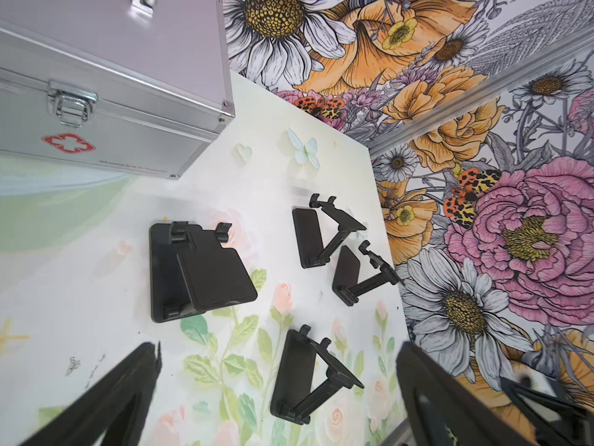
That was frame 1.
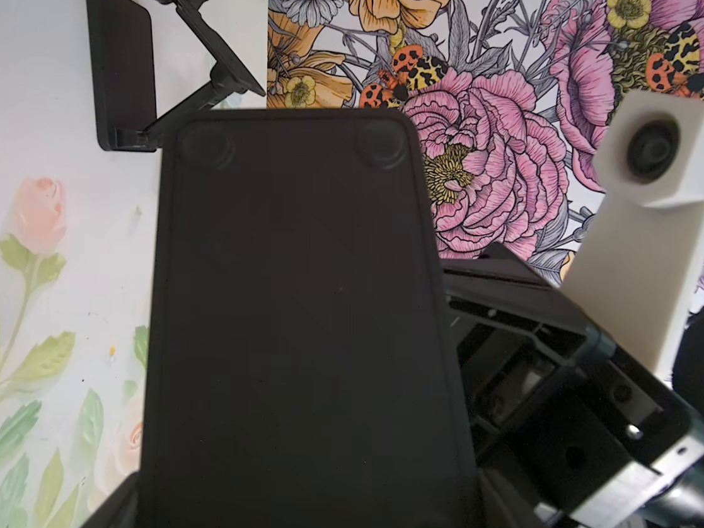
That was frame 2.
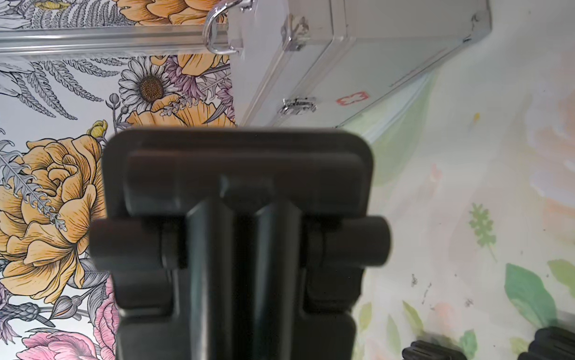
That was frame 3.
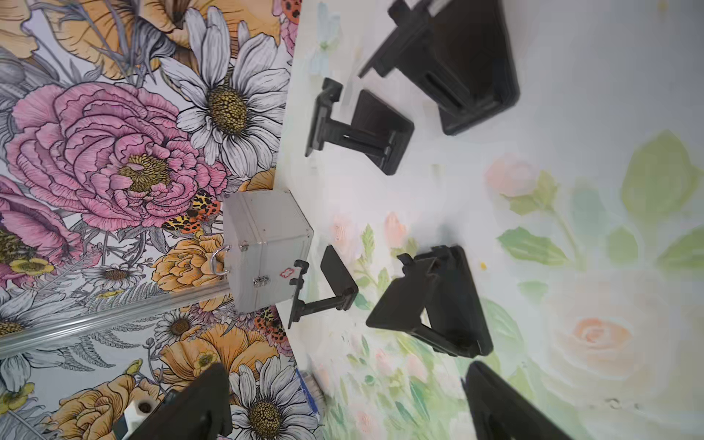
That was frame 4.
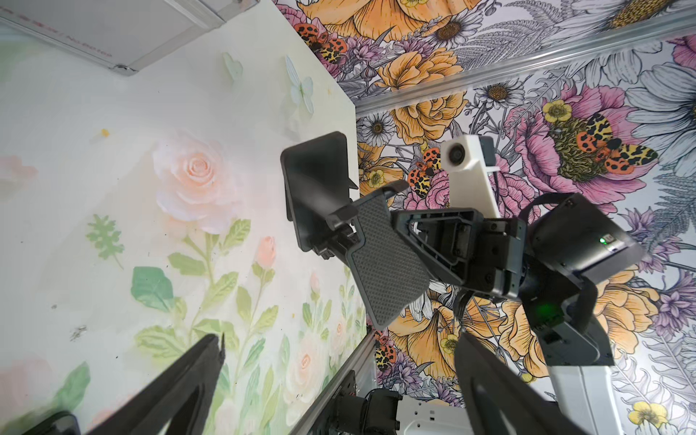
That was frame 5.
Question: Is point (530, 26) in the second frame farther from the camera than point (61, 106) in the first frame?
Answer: Yes

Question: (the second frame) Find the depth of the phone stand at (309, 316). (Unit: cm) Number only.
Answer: 10.1

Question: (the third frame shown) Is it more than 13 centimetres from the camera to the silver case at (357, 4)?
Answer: Yes

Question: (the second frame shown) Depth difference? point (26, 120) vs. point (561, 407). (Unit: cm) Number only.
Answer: 9.4

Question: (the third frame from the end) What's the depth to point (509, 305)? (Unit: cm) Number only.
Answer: 27.1

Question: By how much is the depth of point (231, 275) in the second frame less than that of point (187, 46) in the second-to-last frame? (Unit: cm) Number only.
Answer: 34.1

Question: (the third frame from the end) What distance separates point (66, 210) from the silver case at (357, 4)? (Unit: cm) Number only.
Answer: 67.5

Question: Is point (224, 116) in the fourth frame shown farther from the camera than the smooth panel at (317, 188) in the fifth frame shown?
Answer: Yes

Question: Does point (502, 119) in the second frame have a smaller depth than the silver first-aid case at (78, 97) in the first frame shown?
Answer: No

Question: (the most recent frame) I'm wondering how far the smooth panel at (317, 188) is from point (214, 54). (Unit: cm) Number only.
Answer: 22.4

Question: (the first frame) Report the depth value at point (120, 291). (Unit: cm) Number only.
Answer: 27.0

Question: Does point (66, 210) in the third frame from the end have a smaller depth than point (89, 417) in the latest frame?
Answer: No

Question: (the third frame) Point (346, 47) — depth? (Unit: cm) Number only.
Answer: 26.2

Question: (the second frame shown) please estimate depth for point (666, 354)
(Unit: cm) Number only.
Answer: 15.2

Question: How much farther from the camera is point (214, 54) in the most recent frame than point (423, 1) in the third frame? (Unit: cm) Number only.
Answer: 4.5

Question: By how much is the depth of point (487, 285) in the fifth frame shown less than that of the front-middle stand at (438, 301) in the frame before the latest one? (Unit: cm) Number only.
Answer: 9.0

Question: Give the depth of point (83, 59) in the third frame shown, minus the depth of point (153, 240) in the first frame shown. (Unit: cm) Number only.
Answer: 34.8

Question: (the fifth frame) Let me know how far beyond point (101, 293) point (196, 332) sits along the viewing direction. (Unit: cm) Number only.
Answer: 7.0

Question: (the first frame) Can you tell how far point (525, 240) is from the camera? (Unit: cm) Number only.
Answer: 62.8

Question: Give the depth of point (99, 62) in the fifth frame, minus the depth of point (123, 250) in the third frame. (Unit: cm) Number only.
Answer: 13.9

